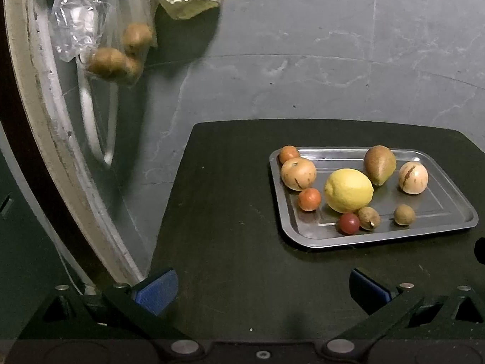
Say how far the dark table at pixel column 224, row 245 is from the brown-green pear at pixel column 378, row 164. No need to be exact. Approx. 24 centimetres.
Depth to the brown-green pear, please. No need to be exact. Approx. 35 centimetres.
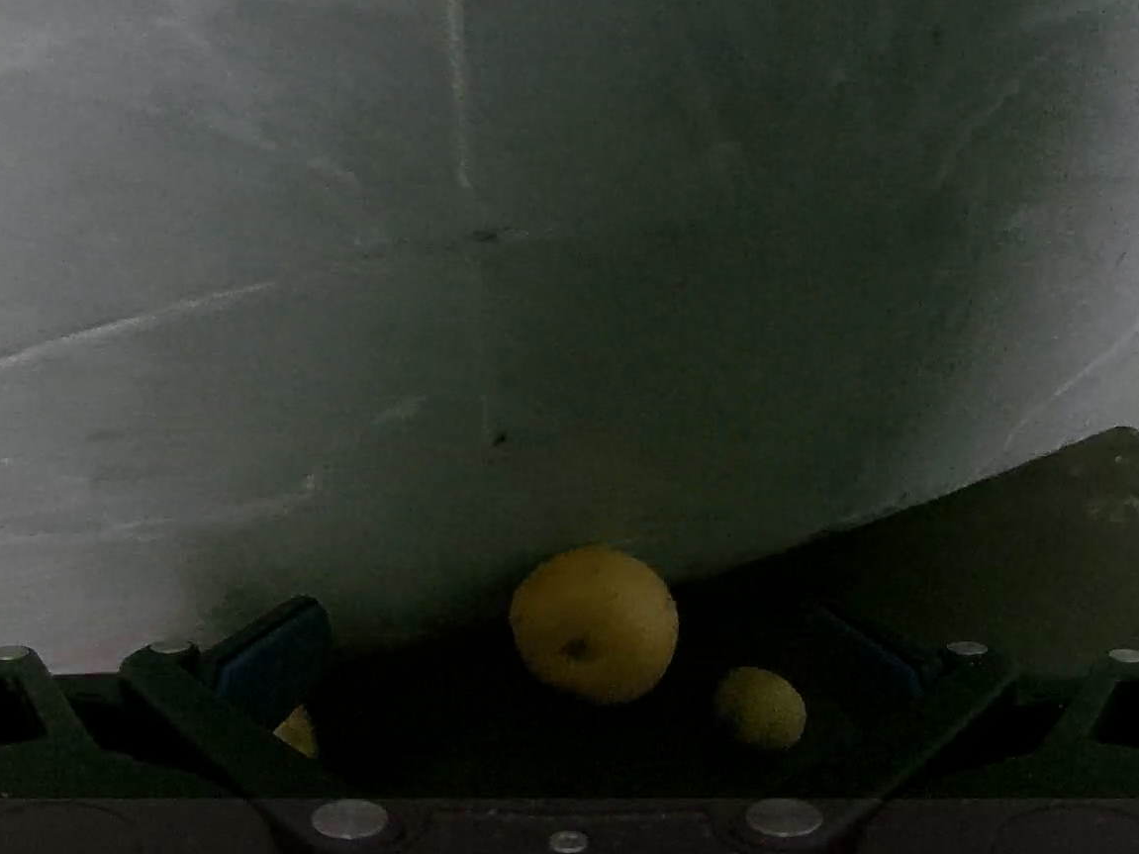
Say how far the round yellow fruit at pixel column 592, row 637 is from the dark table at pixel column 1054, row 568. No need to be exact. Approx. 20 centimetres.
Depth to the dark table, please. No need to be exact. Approx. 24 centimetres.
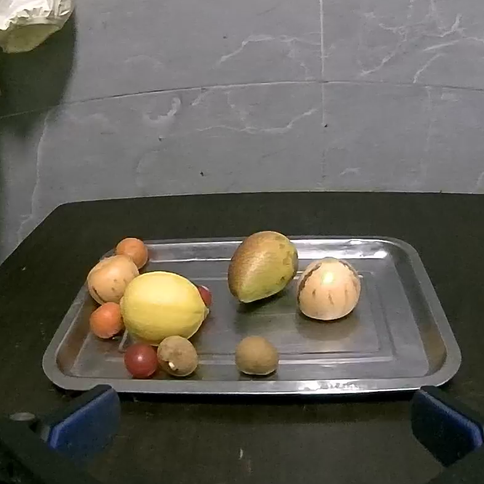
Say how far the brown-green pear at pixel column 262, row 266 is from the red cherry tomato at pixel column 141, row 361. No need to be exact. Approx. 12 centimetres.
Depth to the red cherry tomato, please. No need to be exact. Approx. 30 centimetres.
